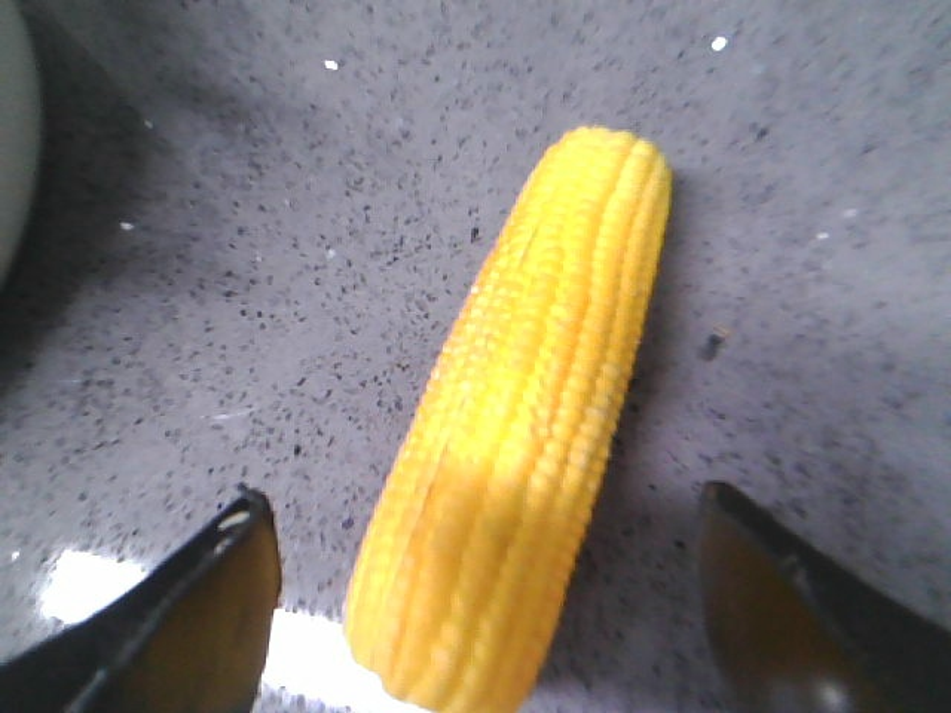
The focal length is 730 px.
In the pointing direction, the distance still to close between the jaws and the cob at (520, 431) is 2 inches.
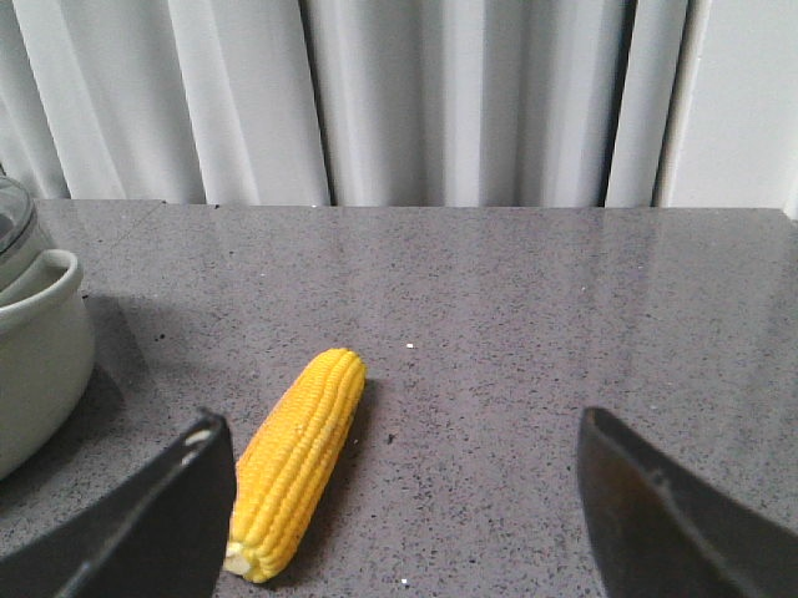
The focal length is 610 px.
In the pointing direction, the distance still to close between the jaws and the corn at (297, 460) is 7 inches.
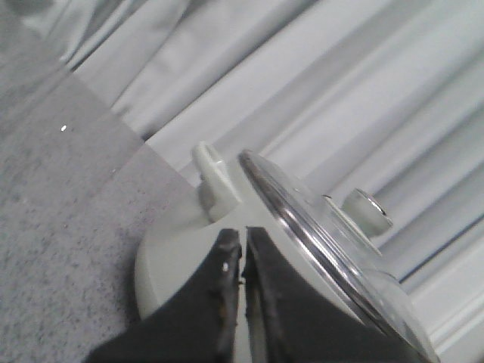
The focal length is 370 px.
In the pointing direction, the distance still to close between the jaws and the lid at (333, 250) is 4 inches.
